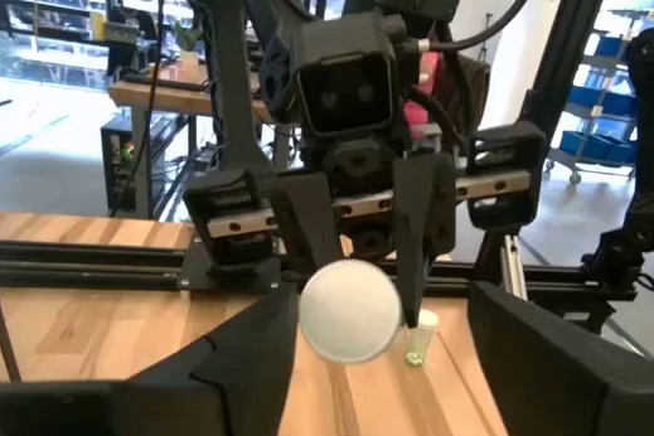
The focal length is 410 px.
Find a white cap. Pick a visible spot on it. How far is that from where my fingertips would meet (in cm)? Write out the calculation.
Where the fingertips would meet: at (383, 302), depth ≈ 11.0 cm
White cap: at (350, 315), depth ≈ 9.8 cm
Forward = object depth − fingertip depth = 9.8 − 11.0 = -1.2 cm
Right of the fingertips ≈ -0.9 cm
Down from the fingertips ≈ 0.1 cm
Straight-line distance = √(forward² + right² + down²) = √((-1.2)² + (-0.9)² + 0.1²) = 1.5 cm
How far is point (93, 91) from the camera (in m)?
3.705
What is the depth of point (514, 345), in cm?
8.2
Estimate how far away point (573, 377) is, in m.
0.064
